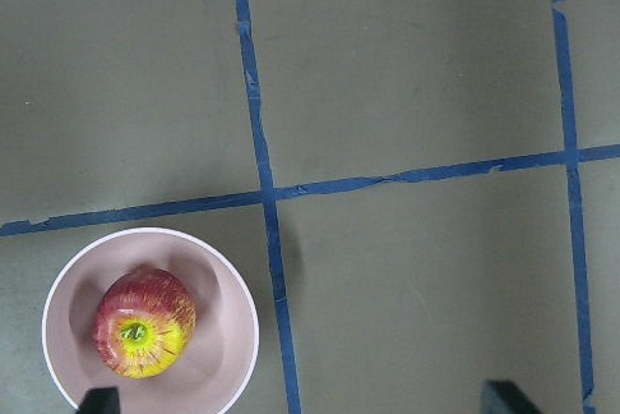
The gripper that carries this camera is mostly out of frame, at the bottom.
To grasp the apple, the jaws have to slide left.
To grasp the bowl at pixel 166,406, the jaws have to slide left.
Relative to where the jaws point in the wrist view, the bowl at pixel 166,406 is 5 inches down.
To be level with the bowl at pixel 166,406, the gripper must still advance 11 inches.
